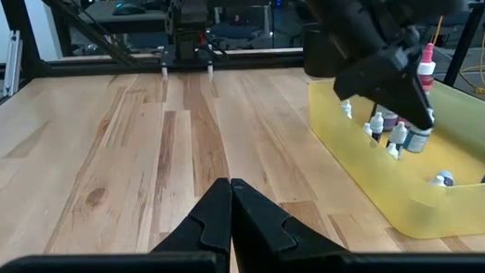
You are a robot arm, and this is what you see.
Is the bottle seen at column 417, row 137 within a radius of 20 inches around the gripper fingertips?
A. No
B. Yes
B.
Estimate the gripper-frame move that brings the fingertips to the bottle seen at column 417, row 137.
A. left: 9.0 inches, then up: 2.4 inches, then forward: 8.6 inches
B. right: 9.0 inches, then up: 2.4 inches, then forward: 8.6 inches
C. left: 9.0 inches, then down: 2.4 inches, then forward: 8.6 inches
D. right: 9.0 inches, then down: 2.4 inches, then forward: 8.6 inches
D.
